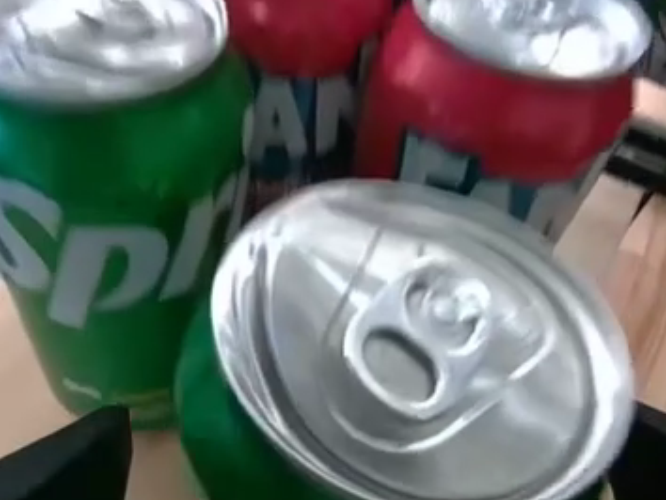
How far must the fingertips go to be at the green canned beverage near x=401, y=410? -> 33mm
